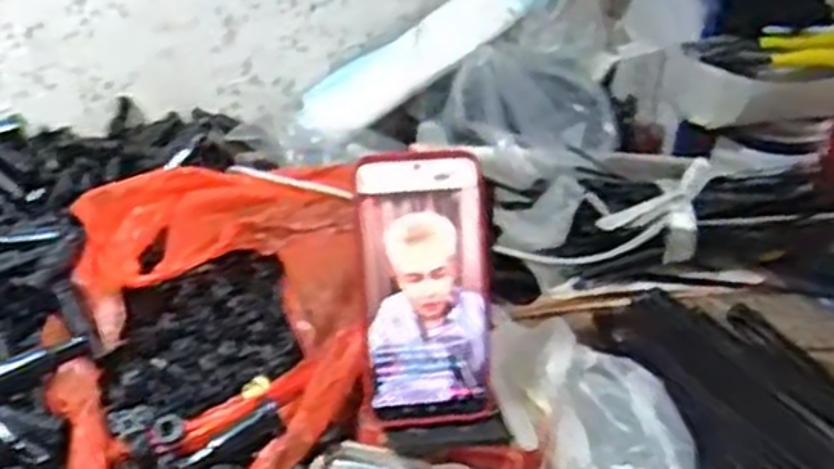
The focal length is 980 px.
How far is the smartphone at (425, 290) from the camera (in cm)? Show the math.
Edges: (417, 152), (434, 429)
True size across the view ≈ 16.9 cm
Apparent size = √((434 − 417)² + (429 − 152)²) = 278 px
Depth = focal length × true size ÷ apparent size = 980 × 16.9 ÷ 278 = 59.6 cm
